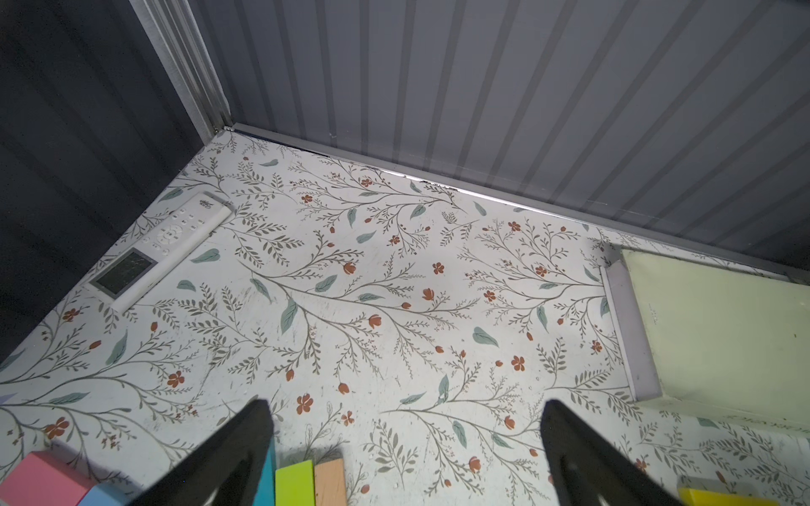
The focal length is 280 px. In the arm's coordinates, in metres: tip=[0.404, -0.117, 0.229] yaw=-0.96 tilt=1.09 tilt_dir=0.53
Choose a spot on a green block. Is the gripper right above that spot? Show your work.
Green block: pixel (296, 477)
Spot straight below the gripper: (371, 448)
Error right in the picture: about -0.063 m
Error up in the picture: about -0.020 m
Picture right, in the arm's axes = (cos(yaw), sin(yaw)) = (cos(-0.96), sin(-0.96)) = (0.574, -0.819)
Picture up, in the arm's axes = (-sin(yaw), cos(yaw)) = (0.819, 0.574)
Move = error right * picture right + error up * picture up = -0.063 * (0.574, -0.819) + (-0.020) * (0.819, 0.574) = (-0.053, 0.040) m
Target = tip + move = (0.404, -0.117) + (-0.053, 0.040) = (0.351, -0.077) m
Distance to move = sqrt((-0.053)^2 + 0.040^2) = 0.066 m
Lined up (within 0.02 m)? 0.066 >= 0.02, so no
